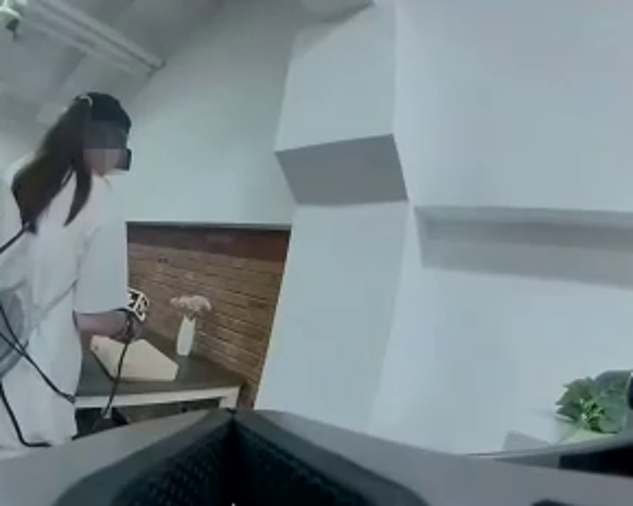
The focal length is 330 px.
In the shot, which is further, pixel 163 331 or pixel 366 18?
pixel 163 331

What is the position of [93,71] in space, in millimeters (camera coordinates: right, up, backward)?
(-2388, 2097, -2852)

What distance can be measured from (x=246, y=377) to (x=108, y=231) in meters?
1.04

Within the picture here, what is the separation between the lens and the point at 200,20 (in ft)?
7.47

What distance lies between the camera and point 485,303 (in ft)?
3.18

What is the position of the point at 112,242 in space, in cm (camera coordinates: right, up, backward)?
(-42.1, 2.3, -60.2)

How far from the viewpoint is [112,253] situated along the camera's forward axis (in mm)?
602

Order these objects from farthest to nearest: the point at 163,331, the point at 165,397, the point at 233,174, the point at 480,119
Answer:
the point at 163,331
the point at 233,174
the point at 165,397
the point at 480,119

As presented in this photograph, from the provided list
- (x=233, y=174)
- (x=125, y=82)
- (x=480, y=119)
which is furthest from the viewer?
(x=125, y=82)

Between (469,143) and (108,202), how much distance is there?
3.139 ft

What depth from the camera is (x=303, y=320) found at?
1.08 meters

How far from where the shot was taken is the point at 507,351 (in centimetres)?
91.0

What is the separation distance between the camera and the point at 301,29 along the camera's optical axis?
3.776ft

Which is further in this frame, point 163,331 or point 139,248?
point 139,248

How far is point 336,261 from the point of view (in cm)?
106.3

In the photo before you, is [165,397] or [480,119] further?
[165,397]

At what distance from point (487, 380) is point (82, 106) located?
1.29 metres

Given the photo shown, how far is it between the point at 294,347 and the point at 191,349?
2.443 feet

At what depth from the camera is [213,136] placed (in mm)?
1714

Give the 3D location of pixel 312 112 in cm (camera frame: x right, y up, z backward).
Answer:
(-0.2, 45.0, -103.1)

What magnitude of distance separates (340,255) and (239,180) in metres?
0.71

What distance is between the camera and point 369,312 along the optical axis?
0.97 metres

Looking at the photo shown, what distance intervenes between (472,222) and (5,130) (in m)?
6.21
